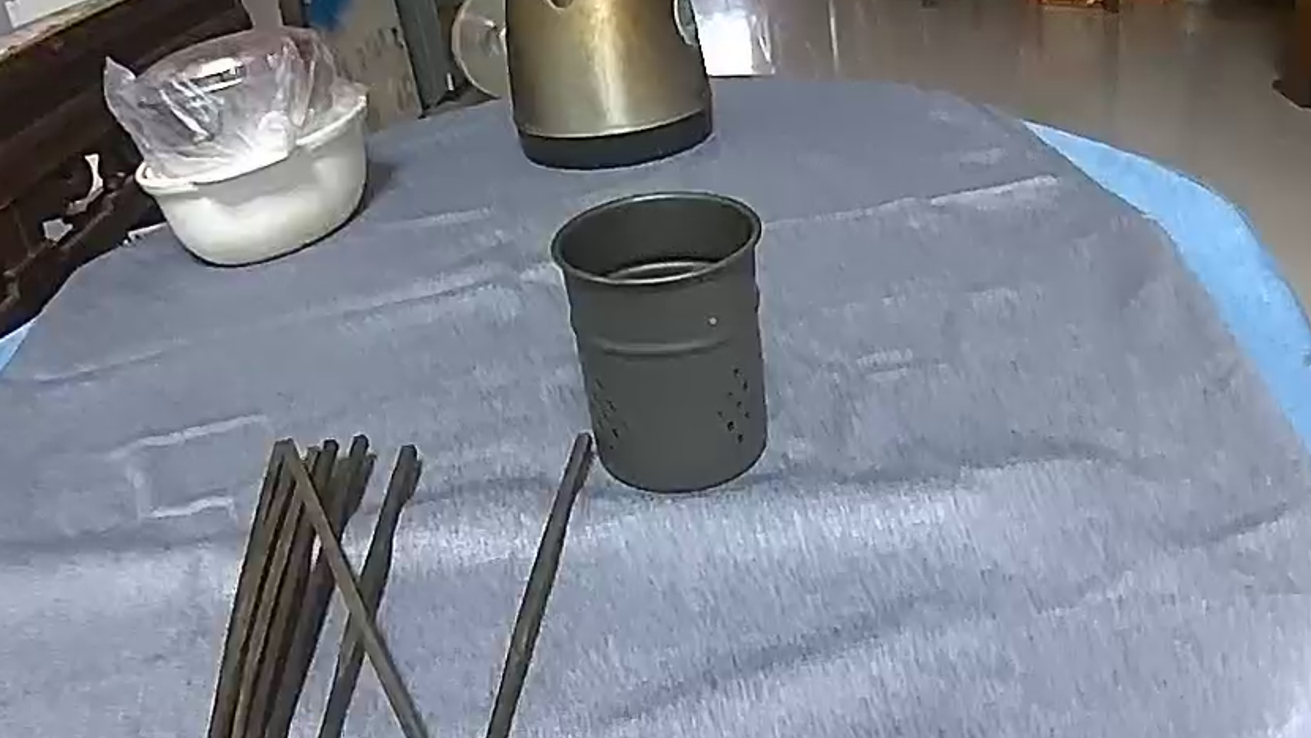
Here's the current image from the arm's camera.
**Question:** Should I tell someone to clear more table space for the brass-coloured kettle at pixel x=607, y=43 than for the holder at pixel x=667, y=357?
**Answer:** yes

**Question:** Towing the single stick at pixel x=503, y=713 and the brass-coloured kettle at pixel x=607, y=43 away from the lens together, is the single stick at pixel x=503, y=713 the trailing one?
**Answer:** yes

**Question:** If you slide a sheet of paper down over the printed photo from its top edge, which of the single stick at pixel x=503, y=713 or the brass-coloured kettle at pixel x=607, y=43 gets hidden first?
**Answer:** the brass-coloured kettle

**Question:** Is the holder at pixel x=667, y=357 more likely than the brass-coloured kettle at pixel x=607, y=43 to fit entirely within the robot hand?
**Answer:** yes

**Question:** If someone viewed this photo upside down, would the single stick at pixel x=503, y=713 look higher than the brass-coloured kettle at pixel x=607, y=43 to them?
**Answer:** yes

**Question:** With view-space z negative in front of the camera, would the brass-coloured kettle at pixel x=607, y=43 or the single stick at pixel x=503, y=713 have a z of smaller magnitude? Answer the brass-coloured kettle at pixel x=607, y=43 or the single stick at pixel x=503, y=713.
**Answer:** the single stick

